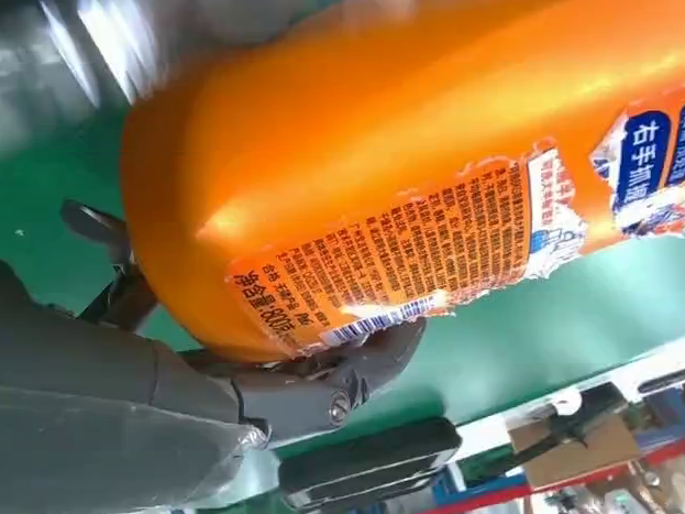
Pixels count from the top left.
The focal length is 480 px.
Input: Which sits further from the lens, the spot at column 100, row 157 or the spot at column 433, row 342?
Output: the spot at column 433, row 342
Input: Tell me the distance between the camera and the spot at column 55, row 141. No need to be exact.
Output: 14 cm
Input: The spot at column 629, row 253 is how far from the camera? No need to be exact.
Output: 37 cm
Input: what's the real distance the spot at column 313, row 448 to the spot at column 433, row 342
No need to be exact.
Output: 31 cm
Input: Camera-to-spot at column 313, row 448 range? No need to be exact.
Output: 63 cm
